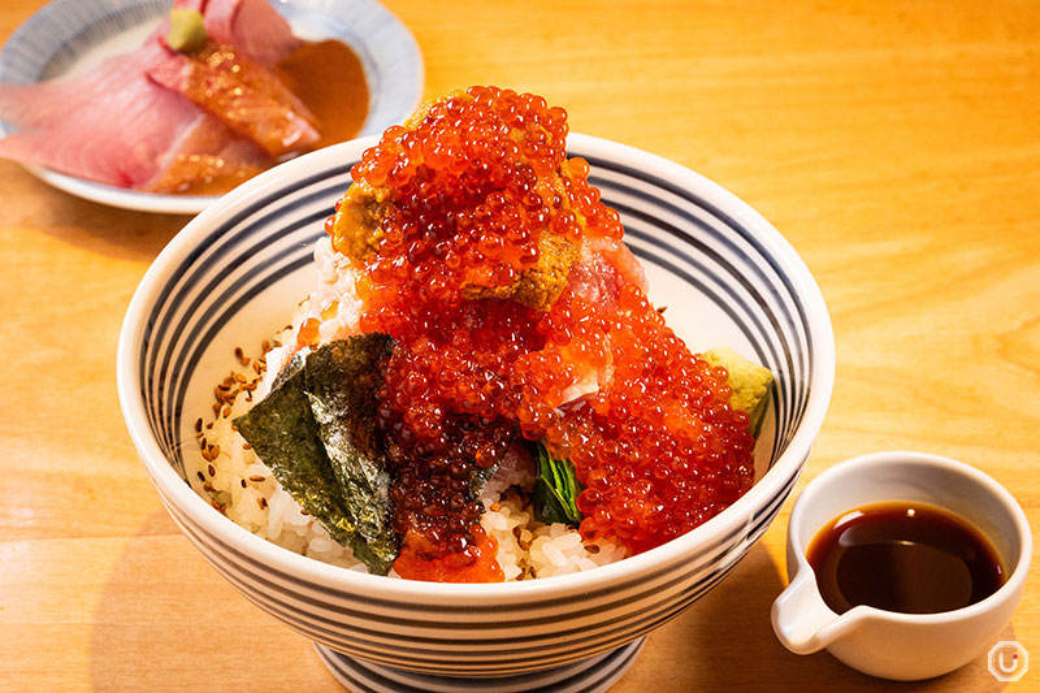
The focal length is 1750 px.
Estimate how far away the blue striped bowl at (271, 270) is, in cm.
41.2
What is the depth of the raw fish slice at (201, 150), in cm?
59.3
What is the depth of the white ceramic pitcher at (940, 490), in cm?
41.7
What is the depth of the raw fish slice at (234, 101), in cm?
60.3
